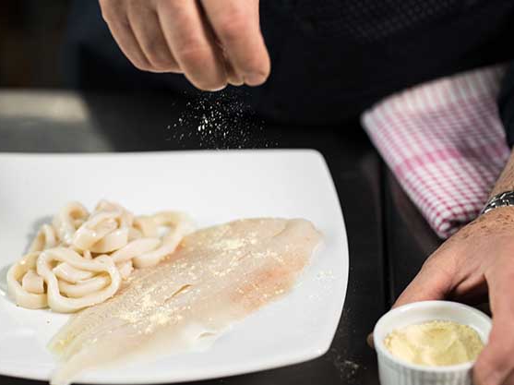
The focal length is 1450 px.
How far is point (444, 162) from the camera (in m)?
1.176
